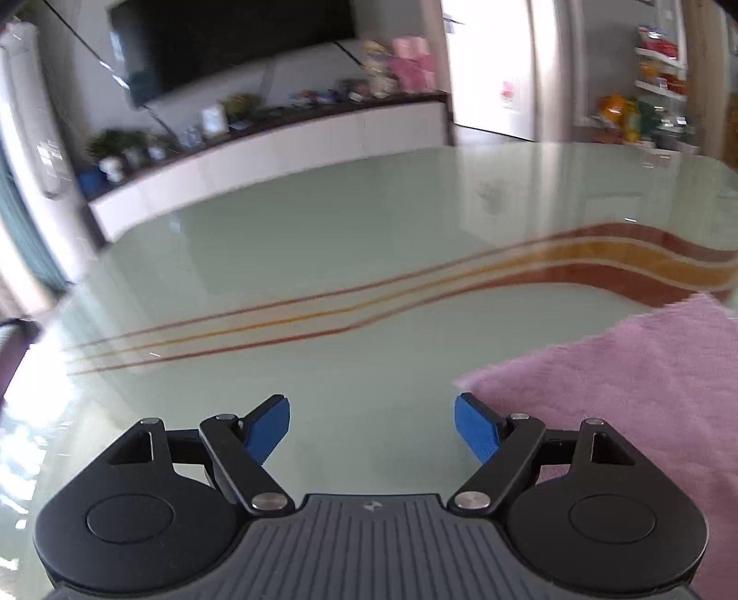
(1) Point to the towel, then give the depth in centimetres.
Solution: (x=622, y=393), 13.5 cm
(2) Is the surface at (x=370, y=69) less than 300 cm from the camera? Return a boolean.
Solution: True
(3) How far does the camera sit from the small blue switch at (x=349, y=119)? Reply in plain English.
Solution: This image doesn't seem to have a small blue switch in it.
